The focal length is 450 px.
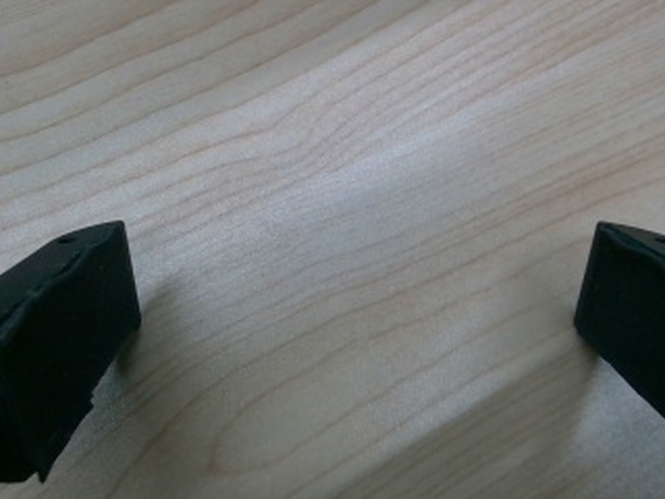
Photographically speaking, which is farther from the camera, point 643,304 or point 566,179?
point 566,179

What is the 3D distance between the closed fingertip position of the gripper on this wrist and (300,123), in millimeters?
42

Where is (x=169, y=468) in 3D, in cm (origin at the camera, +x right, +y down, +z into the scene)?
(-3.1, 4.1, 8.4)

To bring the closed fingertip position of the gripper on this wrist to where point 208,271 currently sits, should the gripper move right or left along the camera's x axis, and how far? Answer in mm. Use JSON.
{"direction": "left", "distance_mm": 36}

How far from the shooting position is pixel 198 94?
0.12 metres

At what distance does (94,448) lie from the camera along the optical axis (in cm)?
8.4

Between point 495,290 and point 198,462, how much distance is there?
0.07 metres

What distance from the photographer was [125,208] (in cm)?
10.3

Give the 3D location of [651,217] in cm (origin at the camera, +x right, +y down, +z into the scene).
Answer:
(7.7, -0.8, 10.9)

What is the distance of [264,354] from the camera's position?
93 millimetres

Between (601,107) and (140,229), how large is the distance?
4.80 inches

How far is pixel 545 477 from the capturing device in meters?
0.09

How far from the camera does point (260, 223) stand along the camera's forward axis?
0.340 feet

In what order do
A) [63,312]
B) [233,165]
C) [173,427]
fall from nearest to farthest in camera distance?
[63,312]
[173,427]
[233,165]

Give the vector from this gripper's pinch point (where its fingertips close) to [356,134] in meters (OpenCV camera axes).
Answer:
(-0.003, -0.036, 0.001)

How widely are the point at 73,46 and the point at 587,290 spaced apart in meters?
0.14

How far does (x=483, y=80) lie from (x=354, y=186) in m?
0.05

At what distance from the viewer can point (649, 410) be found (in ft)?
0.30

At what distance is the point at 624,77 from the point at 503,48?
0.111ft

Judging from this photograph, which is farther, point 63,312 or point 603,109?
point 603,109

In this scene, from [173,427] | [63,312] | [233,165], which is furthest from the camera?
[233,165]

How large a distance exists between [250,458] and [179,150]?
2.84 inches

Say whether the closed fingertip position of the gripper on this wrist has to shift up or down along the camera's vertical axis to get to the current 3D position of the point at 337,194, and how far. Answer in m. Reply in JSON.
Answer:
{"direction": "up", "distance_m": 0.020}

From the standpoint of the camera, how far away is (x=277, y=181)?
10.8 cm

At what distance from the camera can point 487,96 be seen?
0.394ft

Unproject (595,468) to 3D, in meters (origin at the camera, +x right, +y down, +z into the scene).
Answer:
(0.051, 0.043, 0.087)
